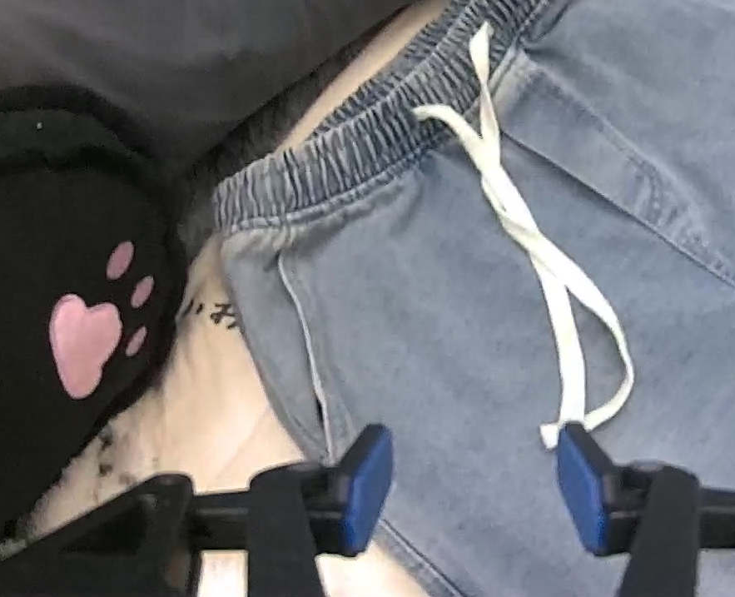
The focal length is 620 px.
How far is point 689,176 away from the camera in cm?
32.1

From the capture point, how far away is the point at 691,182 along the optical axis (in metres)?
0.320

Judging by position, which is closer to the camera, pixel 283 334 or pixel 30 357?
pixel 30 357

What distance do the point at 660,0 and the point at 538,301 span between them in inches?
8.90

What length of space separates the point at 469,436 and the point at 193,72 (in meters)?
0.239

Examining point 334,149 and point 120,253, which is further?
point 334,149

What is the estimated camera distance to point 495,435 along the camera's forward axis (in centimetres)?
30.7

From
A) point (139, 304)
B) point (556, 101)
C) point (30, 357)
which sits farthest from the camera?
point (556, 101)

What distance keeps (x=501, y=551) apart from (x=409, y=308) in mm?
137

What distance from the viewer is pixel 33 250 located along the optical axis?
0.216 metres

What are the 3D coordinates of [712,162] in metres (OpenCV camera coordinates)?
(0.202, -0.081, 0.318)

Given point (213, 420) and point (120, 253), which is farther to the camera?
point (213, 420)

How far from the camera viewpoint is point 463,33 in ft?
1.149

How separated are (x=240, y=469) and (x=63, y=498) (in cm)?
10.1

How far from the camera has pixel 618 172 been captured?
32.9cm

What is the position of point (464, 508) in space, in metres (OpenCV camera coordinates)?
(0.046, 0.106, 0.296)

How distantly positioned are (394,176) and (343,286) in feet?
0.227

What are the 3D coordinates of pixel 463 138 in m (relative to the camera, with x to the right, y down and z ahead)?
(0.053, -0.091, 0.341)

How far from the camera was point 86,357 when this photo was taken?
251 millimetres

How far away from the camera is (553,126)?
34.3 cm

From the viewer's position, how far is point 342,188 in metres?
0.343

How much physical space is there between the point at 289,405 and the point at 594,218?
19.5cm

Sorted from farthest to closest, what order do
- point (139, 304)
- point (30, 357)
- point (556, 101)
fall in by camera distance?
point (556, 101) → point (139, 304) → point (30, 357)
